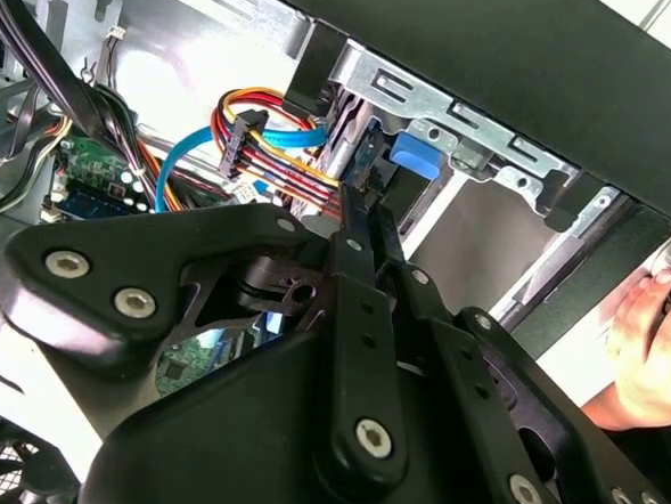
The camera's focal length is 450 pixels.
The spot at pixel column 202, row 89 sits 29.1 centimeters from the camera.
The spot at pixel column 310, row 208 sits 16.2 centimeters from the camera.
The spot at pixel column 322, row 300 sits 9.8 centimeters from the camera.
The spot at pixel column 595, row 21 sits 11.4 centimeters from the camera.
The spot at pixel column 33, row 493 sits 31.9 centimeters from the camera.
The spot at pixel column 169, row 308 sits 7.3 centimeters from the camera.
